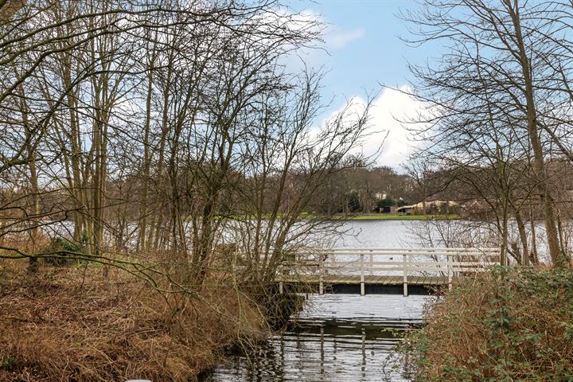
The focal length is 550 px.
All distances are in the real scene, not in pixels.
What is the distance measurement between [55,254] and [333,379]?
17.7ft

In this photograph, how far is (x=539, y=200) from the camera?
11906mm

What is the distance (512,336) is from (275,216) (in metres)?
8.29

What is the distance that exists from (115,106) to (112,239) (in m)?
3.36

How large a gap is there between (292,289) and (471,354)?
25.6 ft

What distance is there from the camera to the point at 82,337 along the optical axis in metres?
8.10

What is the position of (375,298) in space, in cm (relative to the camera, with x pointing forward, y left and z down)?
(1928, -310, 377)

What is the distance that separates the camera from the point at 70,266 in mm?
11633

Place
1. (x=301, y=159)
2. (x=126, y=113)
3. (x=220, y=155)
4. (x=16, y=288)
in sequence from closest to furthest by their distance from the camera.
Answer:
1. (x=126, y=113)
2. (x=16, y=288)
3. (x=220, y=155)
4. (x=301, y=159)

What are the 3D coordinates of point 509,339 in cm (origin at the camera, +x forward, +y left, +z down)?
(593, -240, 160)

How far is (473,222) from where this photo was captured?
15422 millimetres

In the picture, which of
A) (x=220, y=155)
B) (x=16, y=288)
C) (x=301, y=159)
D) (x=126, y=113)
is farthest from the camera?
(x=301, y=159)

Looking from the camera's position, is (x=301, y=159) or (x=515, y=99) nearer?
(x=515, y=99)

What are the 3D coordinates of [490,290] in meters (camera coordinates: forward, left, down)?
(6.65, -2.46, 1.19)

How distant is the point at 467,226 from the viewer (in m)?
15.0

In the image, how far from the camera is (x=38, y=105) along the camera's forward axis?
22.8 ft

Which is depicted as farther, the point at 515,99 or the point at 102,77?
the point at 102,77

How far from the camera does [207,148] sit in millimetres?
11586

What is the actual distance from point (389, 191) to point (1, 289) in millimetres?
18816

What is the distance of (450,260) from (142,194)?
8890mm

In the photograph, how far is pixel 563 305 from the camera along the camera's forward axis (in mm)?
6113

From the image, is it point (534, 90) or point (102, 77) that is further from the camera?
point (102, 77)

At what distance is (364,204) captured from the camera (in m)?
15.9
